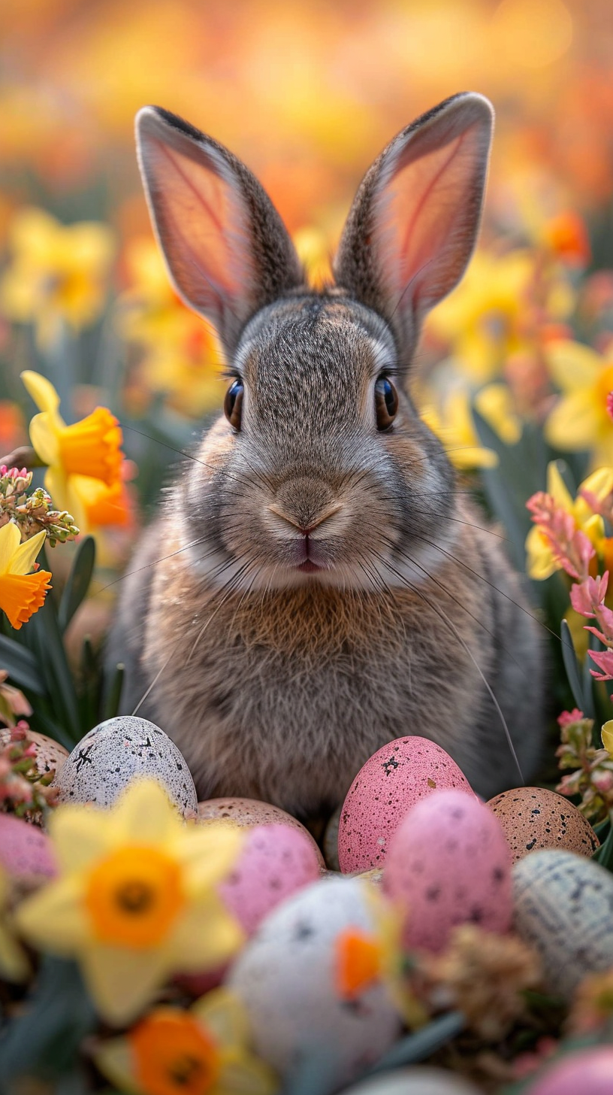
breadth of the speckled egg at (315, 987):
1.5 in
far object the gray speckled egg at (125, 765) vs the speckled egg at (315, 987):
the gray speckled egg
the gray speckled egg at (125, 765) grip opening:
1.5 in
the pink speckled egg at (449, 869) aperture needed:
1.7 in
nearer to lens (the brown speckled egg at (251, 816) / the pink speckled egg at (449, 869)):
the pink speckled egg
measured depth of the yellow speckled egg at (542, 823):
20.0 in
